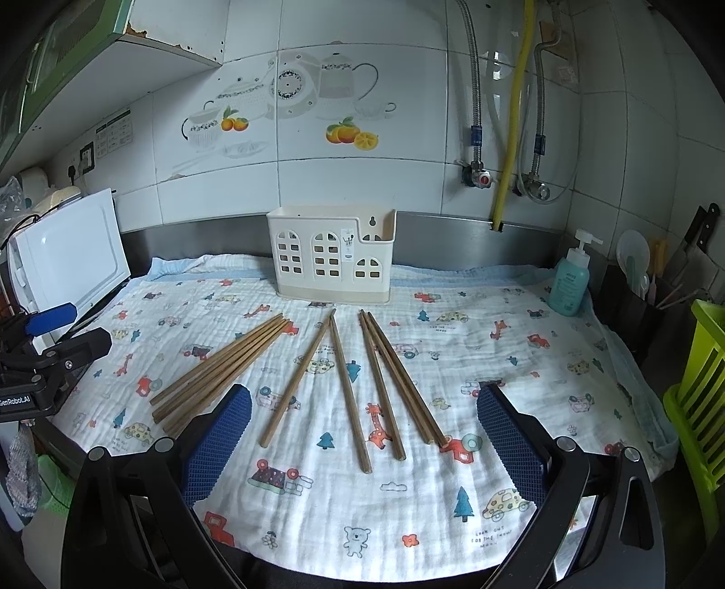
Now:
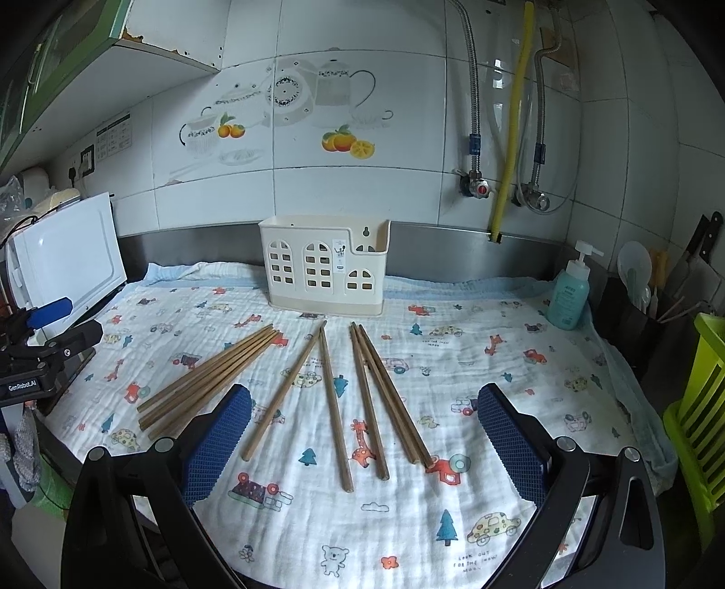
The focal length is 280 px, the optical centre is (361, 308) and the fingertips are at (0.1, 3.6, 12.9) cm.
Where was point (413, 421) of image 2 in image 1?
[425, 403]
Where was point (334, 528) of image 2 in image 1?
[355, 508]
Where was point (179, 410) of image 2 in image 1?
[193, 402]
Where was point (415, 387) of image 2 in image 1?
[425, 370]
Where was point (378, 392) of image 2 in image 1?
[390, 376]
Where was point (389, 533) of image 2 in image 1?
[409, 511]
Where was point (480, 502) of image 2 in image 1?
[494, 479]
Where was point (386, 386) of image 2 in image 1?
[398, 370]
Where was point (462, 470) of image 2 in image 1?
[474, 448]
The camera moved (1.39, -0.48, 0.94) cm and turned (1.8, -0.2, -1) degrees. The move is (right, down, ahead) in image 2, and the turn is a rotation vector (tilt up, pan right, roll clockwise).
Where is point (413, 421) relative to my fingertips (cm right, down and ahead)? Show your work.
In image 1: (425, 403)
Lens distortion: small
Without the rotation = (425, 403) rotated by (-1.8, 0.2, 1) degrees = (425, 414)
Disparity in x = 425 − 413 = 12 px
Pixels from centre = 425 − 361 = 64 px
Depth = (focal length × move right − pixels from centre × move ahead) / disparity = (280 × 1.39 − 64 × 0.94) / 12 = (389.2 − 60.16) / 12 = 329.04 / 12 = 27.4 cm
Right of the camera ≈ 5.4 cm
Down from the camera ≈ 11.9 cm
Offset = (right, down, depth) − fingertips = (5.4, 11.9, 27.4) − (0.1, 3.6, 12.9) = (5.3, 8.3, 14.5) cm
If I closed now, would that point be between the fingertips? no
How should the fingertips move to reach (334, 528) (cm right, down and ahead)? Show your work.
In image 1: (355, 508)
Lens distortion: too large to triangulate
Depth ≈ 17.0 cm
Right of the camera ≈ -2.1 cm
Down from the camera ≈ 17.4 cm
Offset = (right, down, depth) − fingertips = (-2.1, 17.4, 17.0) − (0.1, 3.6, 12.9) = (-2.2, 13.8, 4.1) cm
If I closed now, would that point be between the fingertips? no
